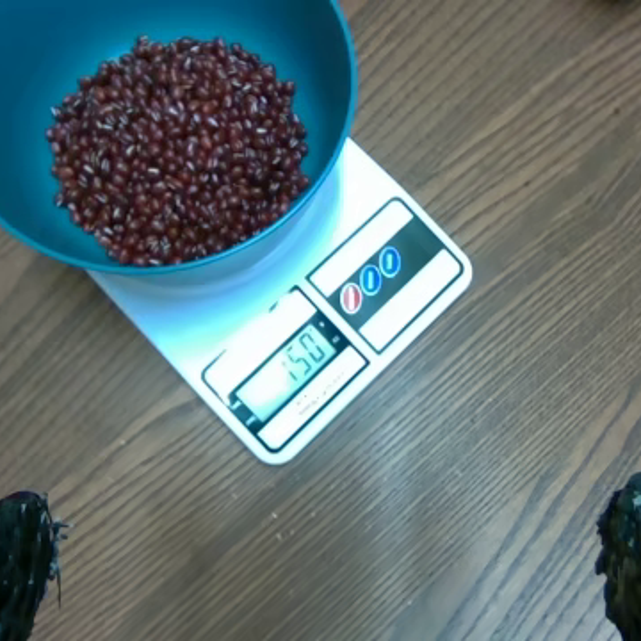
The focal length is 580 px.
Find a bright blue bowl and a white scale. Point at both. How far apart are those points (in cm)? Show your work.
Bright blue bowl: pixel (31, 43), depth ≈ 26.6 cm
White scale: pixel (280, 337), depth ≈ 29.6 cm
Difference across the image ≈ 17.8 cm
Depth difference = 29.6 − 26.6 = 3.0 cm
Straight-line distance = √(difference across the image² + depth difference²) = √(17.8² + 3.0²) = 18.1 cm
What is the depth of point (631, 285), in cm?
32.8
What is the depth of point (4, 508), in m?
0.084
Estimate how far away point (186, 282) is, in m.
0.278
